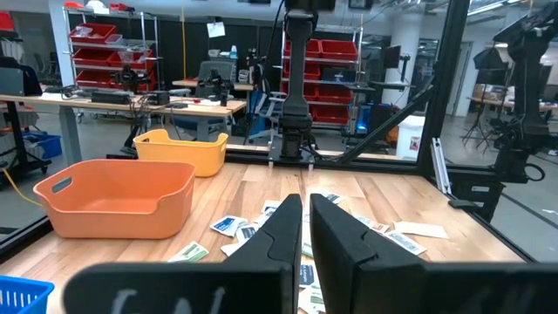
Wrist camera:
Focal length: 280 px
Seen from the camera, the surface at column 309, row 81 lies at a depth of 14.2 feet.
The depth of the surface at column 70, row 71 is 14.1 feet.
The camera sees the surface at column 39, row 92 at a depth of 7.0 feet.
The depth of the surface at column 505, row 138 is 2.5 feet.
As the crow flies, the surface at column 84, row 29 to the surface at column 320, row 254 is 17.8 feet.
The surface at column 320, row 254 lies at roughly 0.3 feet from the camera.
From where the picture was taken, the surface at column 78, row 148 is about 8.6 feet away.
